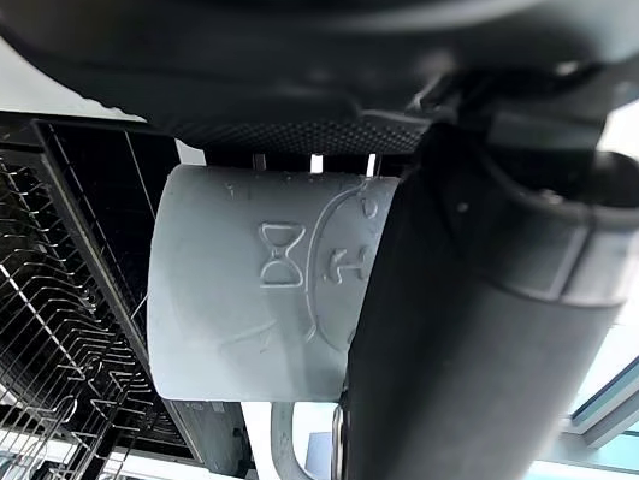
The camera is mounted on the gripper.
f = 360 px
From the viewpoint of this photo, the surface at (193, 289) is eight centimetres away.
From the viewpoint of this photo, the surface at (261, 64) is five centimetres away.
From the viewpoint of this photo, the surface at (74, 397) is fifty-three centimetres away.
